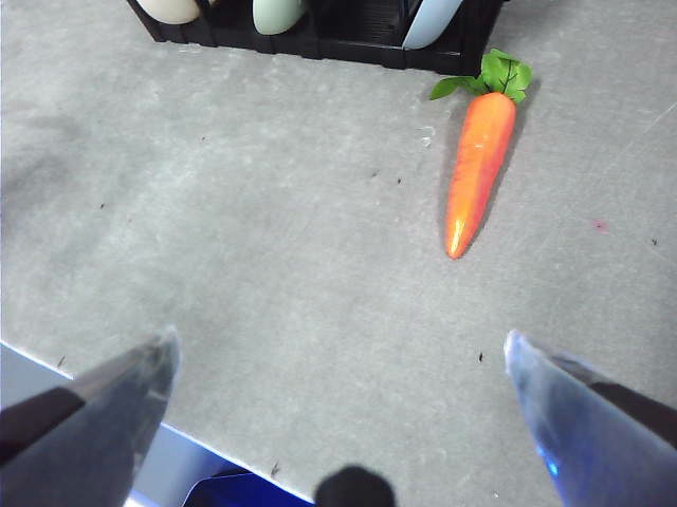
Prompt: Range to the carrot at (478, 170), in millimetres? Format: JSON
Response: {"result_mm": 367}

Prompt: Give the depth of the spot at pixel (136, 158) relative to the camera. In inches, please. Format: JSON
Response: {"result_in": 19.7}

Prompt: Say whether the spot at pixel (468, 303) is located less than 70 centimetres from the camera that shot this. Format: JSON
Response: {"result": true}

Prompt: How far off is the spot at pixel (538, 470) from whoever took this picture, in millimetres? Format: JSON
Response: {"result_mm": 296}

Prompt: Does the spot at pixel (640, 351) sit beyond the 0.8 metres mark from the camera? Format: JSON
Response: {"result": false}

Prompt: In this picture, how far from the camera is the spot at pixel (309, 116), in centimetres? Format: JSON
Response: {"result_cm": 46.8}

